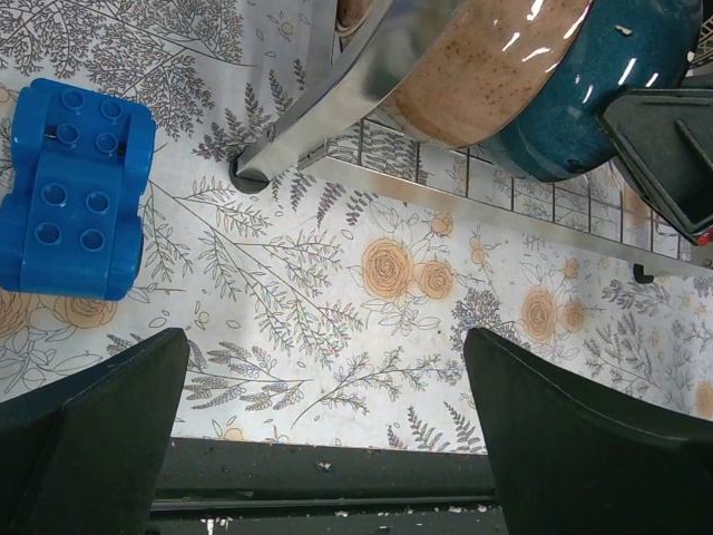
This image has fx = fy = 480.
Which is closer to the hand's fingertips, the dark teal bowl at (636, 39) or the brown bowl at (479, 77)?
Answer:
the brown bowl
Please report the left/right offset of the blue toy car at (68, 227) from the gripper.
Answer:
left by 0.107 m
From this vantage point, how far off is the blue toy car at (68, 227)?
Answer:
around 0.194 m
